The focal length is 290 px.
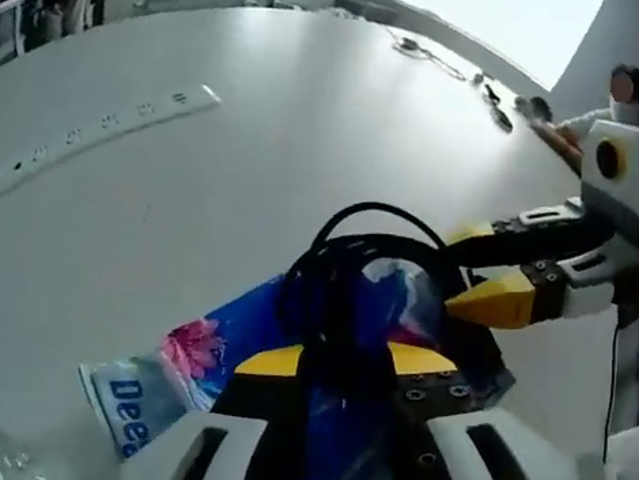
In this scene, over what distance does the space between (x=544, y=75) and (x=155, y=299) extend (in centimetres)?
227.1

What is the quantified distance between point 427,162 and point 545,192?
0.29 meters

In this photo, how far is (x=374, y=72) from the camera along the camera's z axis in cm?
47.0

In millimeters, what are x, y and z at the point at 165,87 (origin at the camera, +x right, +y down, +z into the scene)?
(-186, -176, 271)

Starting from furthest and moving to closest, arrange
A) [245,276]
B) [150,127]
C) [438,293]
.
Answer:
[150,127]
[245,276]
[438,293]

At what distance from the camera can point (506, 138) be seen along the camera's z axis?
49.6 cm

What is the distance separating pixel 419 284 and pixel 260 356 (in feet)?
0.28

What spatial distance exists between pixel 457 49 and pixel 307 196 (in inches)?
84.81

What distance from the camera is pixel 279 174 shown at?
0.754ft

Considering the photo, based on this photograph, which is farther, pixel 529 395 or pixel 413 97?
pixel 413 97

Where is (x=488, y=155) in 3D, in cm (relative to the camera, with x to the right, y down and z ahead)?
(27.1, -13.3, 39.2)

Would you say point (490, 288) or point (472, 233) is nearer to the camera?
point (490, 288)

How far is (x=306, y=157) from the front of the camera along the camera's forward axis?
0.25 m

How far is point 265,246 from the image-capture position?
0.608 ft

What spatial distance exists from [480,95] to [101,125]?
884 mm

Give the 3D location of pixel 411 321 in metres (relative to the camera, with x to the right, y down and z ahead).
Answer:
(0.043, 0.039, 0.127)

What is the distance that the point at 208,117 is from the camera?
25.5 centimetres

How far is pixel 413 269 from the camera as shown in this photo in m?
0.14

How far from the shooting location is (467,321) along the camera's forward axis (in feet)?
0.43

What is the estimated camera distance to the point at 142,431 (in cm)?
8.8

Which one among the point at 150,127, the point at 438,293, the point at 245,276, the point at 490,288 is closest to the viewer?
the point at 490,288

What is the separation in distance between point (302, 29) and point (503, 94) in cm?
87.1
